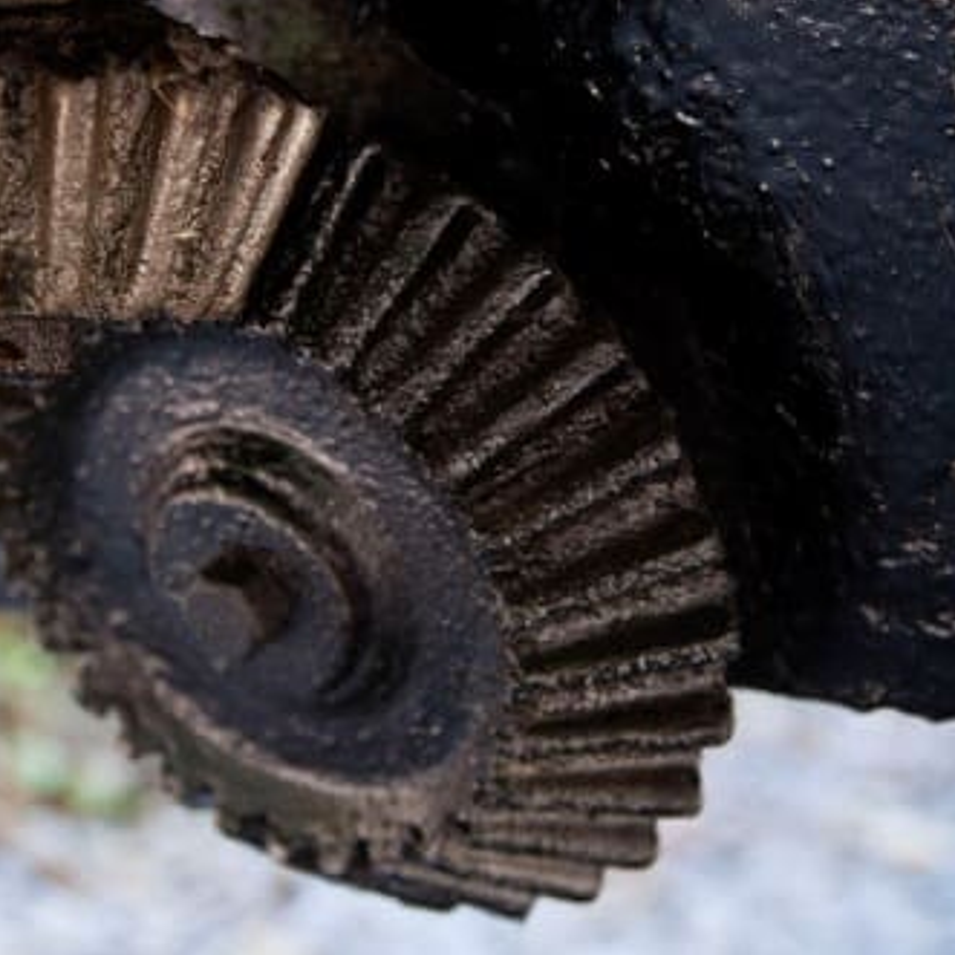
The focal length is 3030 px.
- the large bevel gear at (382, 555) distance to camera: 534 millimetres
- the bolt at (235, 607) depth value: 533 millimetres
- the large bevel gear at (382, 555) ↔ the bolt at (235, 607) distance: 28 millimetres
